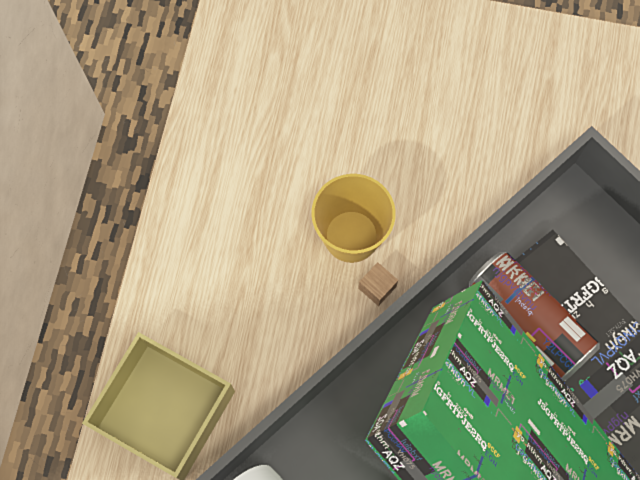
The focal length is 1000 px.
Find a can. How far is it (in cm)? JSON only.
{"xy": [538, 314], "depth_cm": 96.1}
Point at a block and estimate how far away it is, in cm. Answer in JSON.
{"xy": [378, 284], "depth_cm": 102.7}
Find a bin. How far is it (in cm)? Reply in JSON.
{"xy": [160, 406], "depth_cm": 101.7}
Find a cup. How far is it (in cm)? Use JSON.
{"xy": [353, 216], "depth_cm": 107.6}
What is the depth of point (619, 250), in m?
1.064
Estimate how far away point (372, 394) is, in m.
1.020
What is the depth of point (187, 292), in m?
1.055
